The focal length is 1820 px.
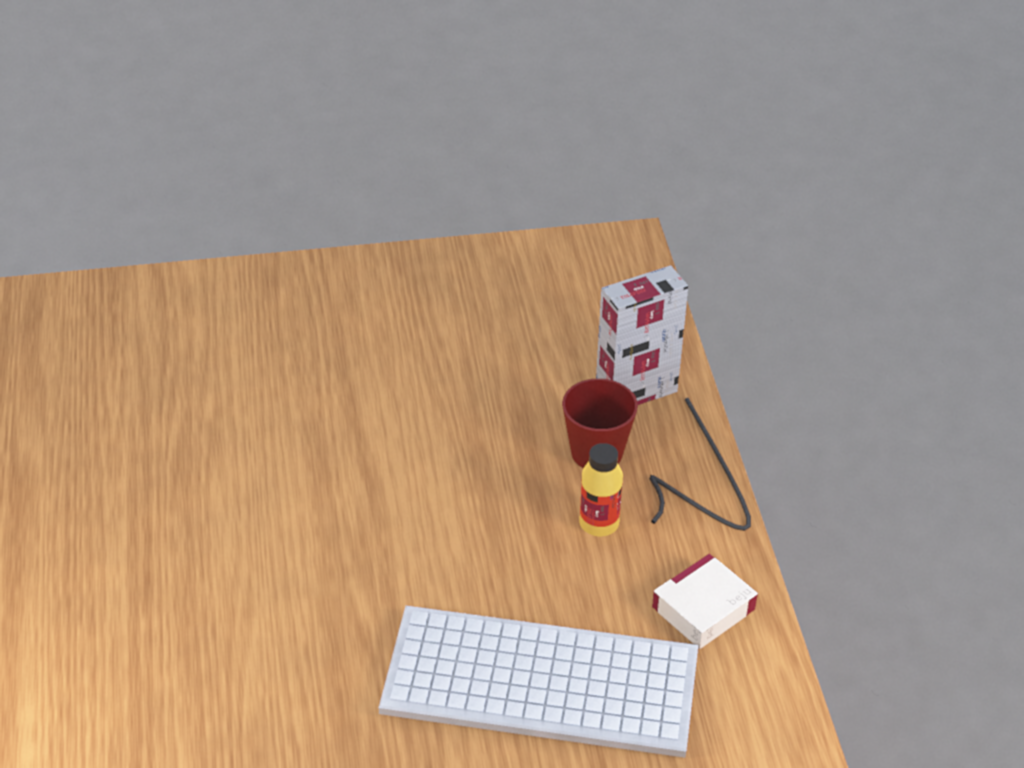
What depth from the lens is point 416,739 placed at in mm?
1768

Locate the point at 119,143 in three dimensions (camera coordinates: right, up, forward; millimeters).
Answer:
(-786, 482, 3652)

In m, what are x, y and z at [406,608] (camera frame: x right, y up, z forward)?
(-0.108, -0.230, 1.867)

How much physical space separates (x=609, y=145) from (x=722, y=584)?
191.7 centimetres

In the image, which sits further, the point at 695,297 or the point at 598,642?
the point at 695,297

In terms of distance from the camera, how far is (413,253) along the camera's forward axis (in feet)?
7.543

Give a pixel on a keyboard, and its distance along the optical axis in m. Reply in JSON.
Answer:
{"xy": [542, 681], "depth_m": 1.798}

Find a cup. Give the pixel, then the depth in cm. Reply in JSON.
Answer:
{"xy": [598, 416], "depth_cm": 205.2}

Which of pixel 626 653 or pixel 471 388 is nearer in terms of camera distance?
pixel 626 653

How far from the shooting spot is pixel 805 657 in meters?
1.845

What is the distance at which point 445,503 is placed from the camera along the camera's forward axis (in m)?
1.992

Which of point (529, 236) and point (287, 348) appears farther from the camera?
point (529, 236)

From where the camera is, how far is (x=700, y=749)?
5.784 ft

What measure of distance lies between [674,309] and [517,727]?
20.49 inches

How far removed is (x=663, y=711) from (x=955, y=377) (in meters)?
1.577

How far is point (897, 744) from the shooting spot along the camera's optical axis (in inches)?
103.47

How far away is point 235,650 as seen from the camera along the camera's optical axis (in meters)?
1.843

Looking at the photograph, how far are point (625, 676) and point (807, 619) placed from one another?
3.438 ft

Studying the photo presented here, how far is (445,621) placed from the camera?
6.086 ft
